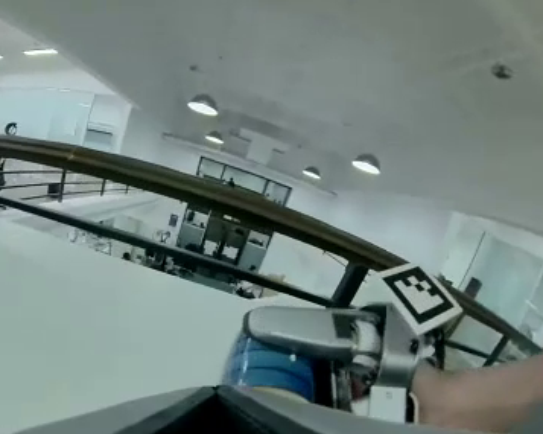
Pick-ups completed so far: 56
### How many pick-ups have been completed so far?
56 pick-ups

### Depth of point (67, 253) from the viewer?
~408 mm

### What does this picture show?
A tilted wrist-level view of a bright indoor space, with a grey mechanical gripper by a blue object, a square black-and-white marker, a dark railing and hanging lamps.

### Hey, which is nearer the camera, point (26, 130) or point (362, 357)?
point (362, 357)

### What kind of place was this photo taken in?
It is a large, bright indoor space with white walls and a railing.

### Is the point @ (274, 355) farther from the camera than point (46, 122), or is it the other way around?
point (46, 122)

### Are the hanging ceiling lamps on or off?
They are on.

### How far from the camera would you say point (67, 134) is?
~4058 mm

